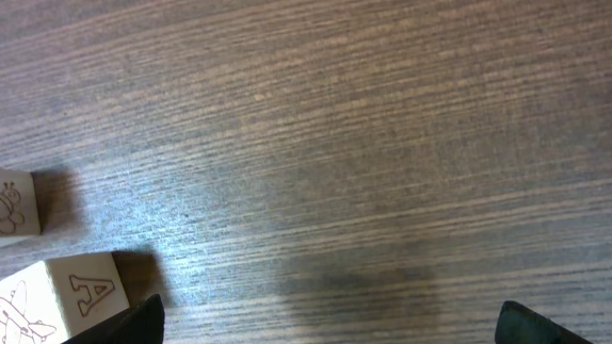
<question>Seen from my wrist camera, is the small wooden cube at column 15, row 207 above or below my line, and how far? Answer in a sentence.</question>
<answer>It's 0.5 cm up.</answer>
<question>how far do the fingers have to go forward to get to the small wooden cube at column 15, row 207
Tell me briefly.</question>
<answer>About 5.5 cm, forward only.</answer>
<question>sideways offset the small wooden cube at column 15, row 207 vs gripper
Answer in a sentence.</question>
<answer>It comes to 13.2 cm left.</answer>
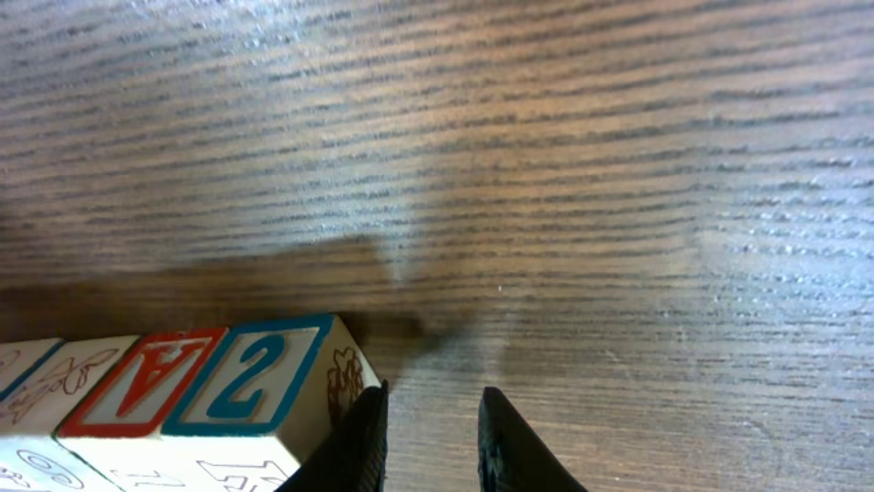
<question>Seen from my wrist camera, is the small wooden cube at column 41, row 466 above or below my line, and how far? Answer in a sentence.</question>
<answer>It's 1.6 cm down.</answer>
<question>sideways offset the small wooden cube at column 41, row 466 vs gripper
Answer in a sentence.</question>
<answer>It comes to 8.8 cm left.</answer>
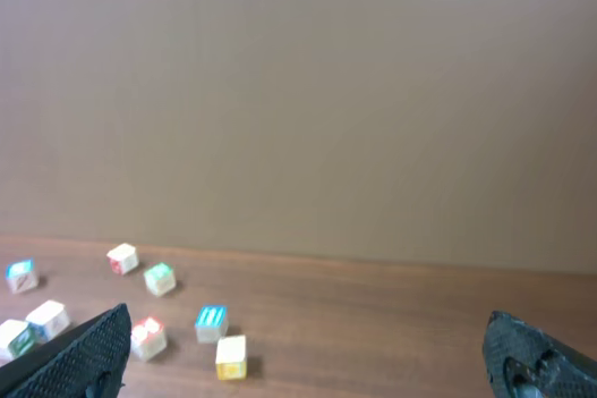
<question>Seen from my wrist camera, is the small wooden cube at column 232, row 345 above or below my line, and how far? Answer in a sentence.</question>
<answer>It's 24.6 cm down.</answer>
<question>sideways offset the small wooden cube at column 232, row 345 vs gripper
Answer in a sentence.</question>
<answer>It comes to 8.4 cm left.</answer>
